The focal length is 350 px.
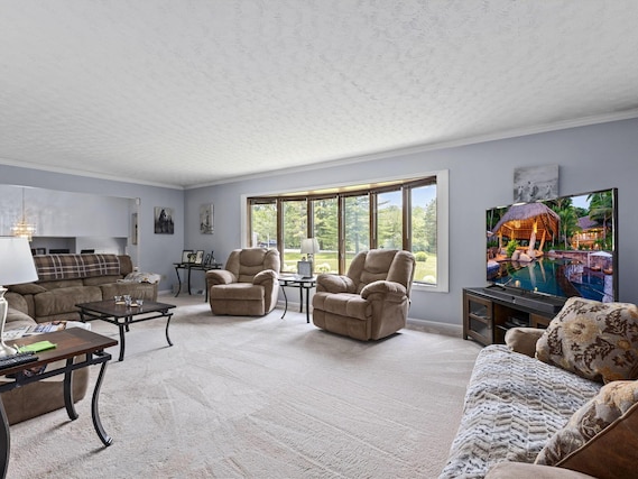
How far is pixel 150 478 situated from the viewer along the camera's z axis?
5.40 feet

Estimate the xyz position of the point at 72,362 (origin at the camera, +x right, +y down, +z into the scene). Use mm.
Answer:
(-1464, 731, 1993)

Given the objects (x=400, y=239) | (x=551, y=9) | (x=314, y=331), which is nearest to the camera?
(x=551, y=9)

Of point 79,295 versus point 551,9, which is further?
point 79,295

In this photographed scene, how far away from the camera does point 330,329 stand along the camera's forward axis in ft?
13.7

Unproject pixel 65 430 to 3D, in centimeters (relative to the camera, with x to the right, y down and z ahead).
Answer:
(-156, 117, 207)

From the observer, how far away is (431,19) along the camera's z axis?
1.95 m

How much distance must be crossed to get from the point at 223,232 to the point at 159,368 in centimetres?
417

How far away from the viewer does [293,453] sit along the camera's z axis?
1.88 m

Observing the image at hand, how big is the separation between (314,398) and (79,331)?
1.64m

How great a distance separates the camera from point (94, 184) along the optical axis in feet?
20.1

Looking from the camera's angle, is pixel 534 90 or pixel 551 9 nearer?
pixel 551 9

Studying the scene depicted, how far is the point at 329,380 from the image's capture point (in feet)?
9.30

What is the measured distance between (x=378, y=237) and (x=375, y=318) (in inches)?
72.9

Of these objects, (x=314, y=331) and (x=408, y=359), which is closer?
(x=408, y=359)

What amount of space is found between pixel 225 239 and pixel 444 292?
14.1ft

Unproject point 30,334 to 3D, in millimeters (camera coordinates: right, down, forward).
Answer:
(-1893, 626, 2196)

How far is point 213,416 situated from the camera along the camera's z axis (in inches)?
88.1

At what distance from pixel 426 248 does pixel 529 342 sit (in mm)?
2755

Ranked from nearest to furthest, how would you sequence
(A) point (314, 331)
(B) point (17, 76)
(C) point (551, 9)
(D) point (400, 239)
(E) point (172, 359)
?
(C) point (551, 9)
(B) point (17, 76)
(E) point (172, 359)
(A) point (314, 331)
(D) point (400, 239)

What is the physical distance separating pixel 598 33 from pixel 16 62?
3735 millimetres

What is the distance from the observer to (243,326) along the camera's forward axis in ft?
14.9

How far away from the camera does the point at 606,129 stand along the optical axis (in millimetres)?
3511
